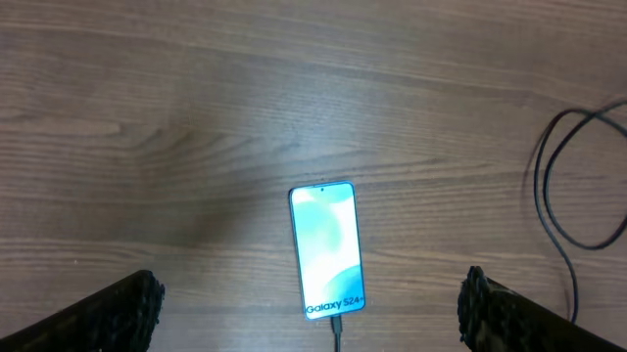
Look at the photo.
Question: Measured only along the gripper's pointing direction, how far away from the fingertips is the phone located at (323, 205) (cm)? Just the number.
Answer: 24.3

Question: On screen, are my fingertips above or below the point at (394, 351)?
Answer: above

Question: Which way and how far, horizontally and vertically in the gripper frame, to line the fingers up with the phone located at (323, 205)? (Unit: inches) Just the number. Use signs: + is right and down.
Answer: (+0.5, +4.7)

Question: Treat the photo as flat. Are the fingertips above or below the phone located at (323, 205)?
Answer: below

